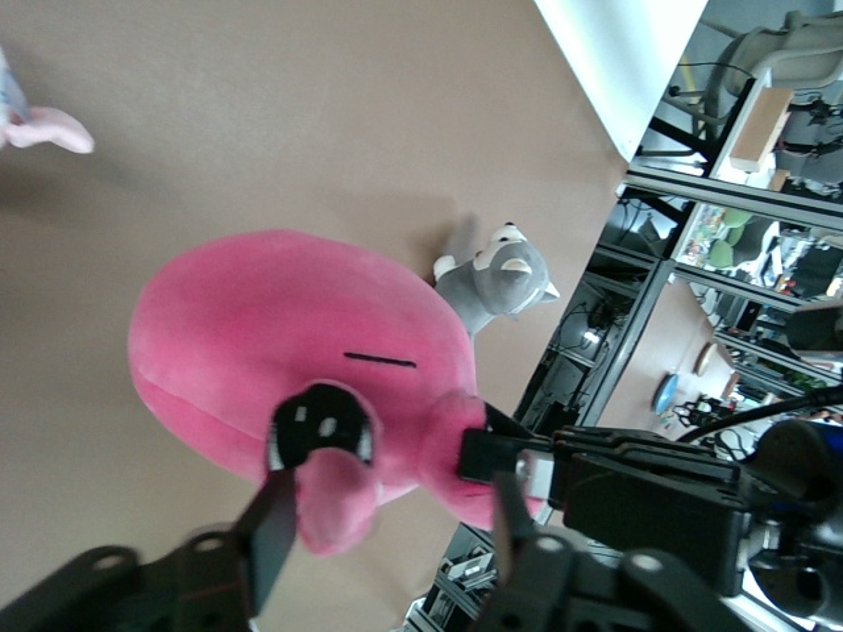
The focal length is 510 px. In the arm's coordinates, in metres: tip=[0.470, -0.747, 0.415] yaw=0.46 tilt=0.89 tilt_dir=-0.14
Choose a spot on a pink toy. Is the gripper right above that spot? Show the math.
Pink toy: pixel (306, 332)
Where the gripper would land: (208, 356)
Offset right in the image ~ 0.040 m
Offset up in the image ~ 0.006 m
Image right, in the arm's axes = (cos(yaw), sin(yaw)) = (cos(0.46), sin(0.46)) = (0.896, 0.444)
Image up, in the arm's axes = (-sin(yaw), cos(yaw)) = (-0.444, 0.896)
Move = offset right * image right + offset up * image up = 0.040 * (0.896, 0.444) + 0.006 * (-0.444, 0.896) = (0.033, 0.023) m
Target = tip + move = (0.470, -0.747) + (0.033, 0.023) = (0.503, -0.724) m
Distance to move = sqrt(0.033**2 + 0.023**2) = 0.040 m
Lined up (within 0.02 m)? 0.040 >= 0.02, so no
